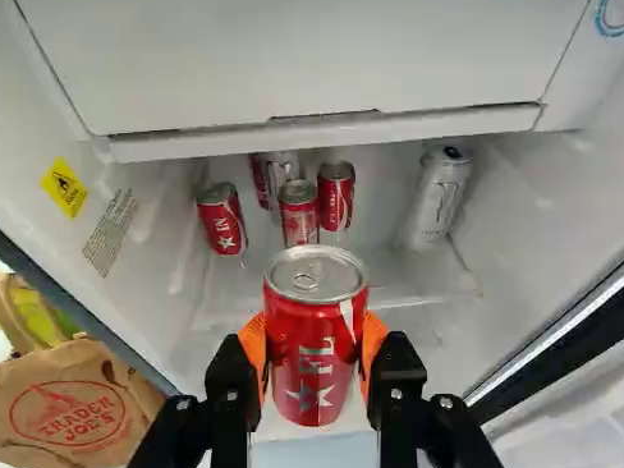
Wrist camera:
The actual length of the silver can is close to 15.7 centimetres.
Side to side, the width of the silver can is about 6.3 centimetres.
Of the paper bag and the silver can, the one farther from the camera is the paper bag.
